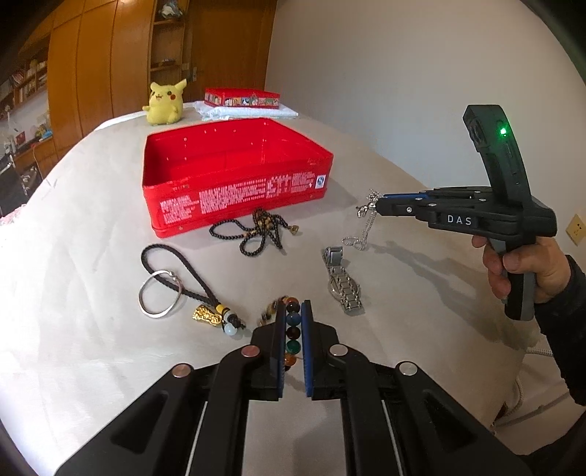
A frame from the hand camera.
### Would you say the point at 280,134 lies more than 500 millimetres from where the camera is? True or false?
false

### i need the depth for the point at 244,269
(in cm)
21.6 centimetres.

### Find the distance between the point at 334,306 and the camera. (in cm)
Roughly 20.0 centimetres from the viewpoint.

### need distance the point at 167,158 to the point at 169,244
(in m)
Somewhere around 0.238 metres.

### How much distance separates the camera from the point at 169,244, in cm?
I'd estimate 22.5 centimetres.

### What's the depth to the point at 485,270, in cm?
Approximately 27.7 centimetres.

